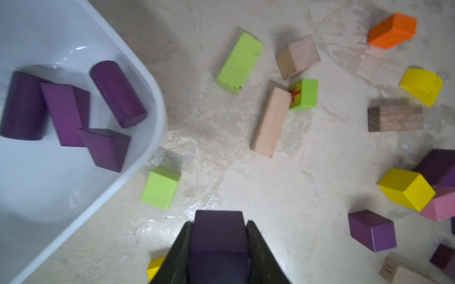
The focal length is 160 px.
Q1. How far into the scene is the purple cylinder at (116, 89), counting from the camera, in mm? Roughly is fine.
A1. 154 millimetres

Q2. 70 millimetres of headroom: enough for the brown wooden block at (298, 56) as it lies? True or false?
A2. True

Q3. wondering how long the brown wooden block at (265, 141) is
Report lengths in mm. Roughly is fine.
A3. 74 millimetres

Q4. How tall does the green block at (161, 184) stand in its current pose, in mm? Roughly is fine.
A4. 31 millimetres

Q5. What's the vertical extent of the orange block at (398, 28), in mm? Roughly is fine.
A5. 30 millimetres

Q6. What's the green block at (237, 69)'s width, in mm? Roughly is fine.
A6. 29 millimetres

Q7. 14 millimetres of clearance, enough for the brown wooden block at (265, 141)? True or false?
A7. False

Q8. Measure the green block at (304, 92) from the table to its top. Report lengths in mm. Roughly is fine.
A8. 29 millimetres

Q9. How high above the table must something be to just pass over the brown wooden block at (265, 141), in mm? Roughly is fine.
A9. 16 millimetres

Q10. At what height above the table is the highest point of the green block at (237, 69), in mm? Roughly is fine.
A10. 15 millimetres

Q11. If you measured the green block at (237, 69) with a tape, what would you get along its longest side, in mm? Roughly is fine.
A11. 63 millimetres

